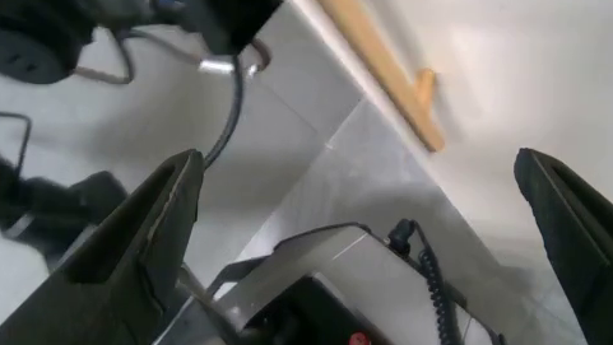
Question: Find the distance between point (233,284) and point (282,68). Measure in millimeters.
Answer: 453 millimeters

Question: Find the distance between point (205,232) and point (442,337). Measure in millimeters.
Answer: 640 millimeters

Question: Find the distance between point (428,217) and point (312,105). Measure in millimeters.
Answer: 351 millimeters

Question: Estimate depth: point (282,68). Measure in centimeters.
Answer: 84.1 centimeters

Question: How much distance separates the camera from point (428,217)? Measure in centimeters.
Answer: 78.8 centimeters

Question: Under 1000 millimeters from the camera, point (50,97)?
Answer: yep

